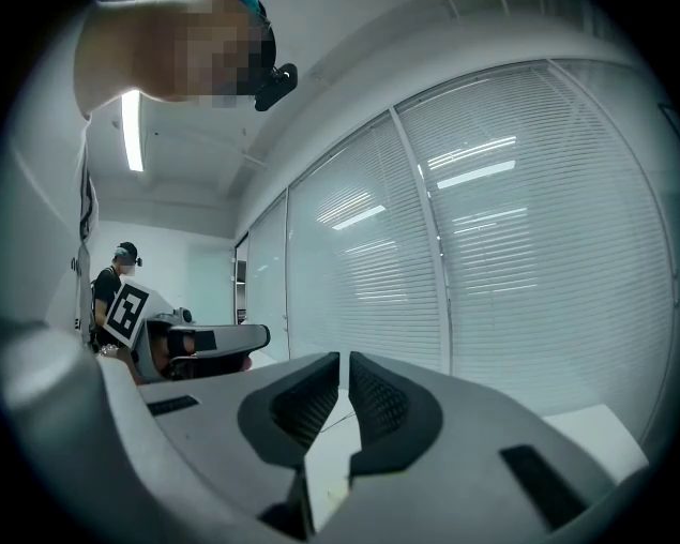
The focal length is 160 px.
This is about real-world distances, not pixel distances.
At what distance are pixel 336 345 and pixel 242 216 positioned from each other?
106.33 inches

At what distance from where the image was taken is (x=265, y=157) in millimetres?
2112

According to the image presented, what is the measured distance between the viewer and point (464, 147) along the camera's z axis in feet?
1.563

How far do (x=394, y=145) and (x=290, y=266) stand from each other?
107.1cm

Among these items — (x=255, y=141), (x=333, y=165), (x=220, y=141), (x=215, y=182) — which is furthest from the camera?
(x=215, y=182)

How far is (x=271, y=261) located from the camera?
149.4cm

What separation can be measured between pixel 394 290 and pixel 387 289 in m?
0.035

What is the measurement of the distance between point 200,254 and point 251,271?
138.8 cm

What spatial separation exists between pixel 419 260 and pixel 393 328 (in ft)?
1.001

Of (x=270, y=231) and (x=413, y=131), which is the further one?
(x=270, y=231)

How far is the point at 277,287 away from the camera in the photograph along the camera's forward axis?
4.450ft

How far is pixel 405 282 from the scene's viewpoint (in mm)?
645

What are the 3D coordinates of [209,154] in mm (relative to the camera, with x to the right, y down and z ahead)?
(-2009, -1795, 1751)

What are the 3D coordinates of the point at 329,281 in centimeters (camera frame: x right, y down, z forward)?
(-6.3, 5.3, 94.2)

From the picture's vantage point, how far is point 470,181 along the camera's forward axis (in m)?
0.474

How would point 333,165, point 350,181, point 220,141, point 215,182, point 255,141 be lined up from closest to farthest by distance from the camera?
1. point 350,181
2. point 333,165
3. point 220,141
4. point 255,141
5. point 215,182

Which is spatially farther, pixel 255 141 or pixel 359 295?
pixel 255 141

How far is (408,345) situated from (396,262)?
1.155 feet

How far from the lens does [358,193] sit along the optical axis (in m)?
0.854

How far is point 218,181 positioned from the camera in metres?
2.315

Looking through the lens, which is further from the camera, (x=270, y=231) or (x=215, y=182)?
(x=215, y=182)

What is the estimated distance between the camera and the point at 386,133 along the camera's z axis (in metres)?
0.747

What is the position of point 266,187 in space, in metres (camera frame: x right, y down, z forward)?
(-0.941, -1.068, 1.822)
